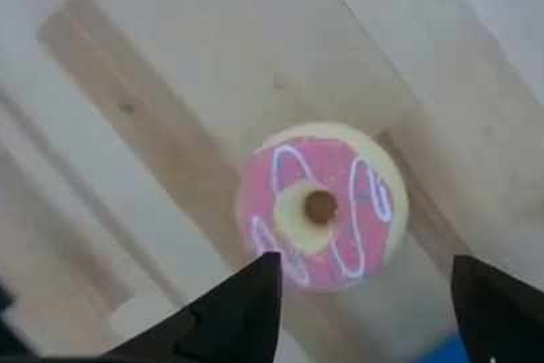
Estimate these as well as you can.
the pink-iced donut at (334, 253) axial distance ahead of gripper	0.088 m
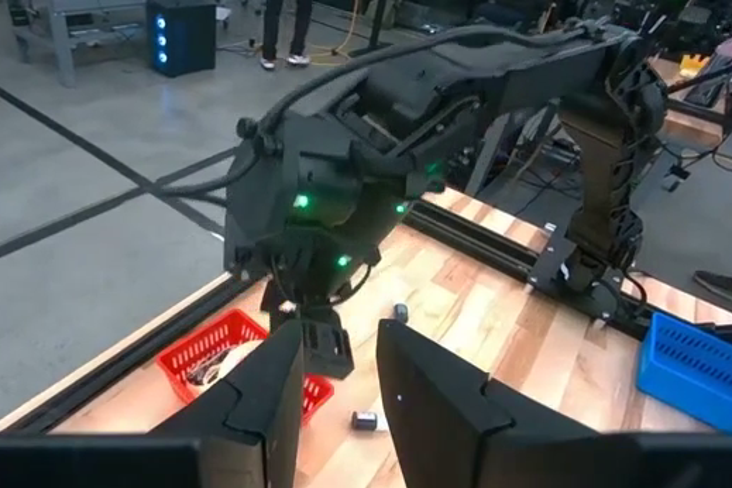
the red basket at (233, 330) axial distance ahead of gripper	0.365 m
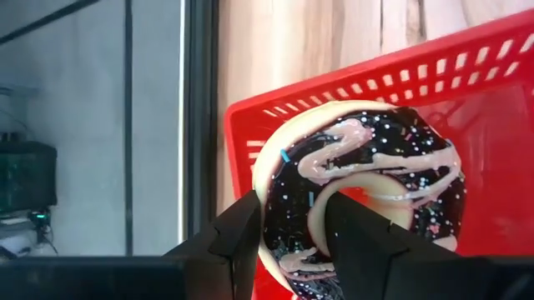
the red basket at (460, 76) axial distance ahead of gripper	0.036 m
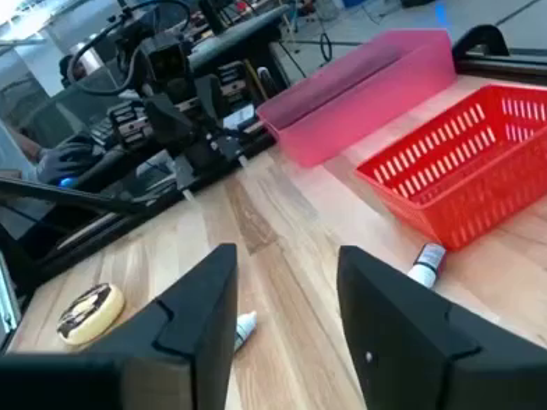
the red basket at (438, 176) axial distance ahead of gripper	0.303 m
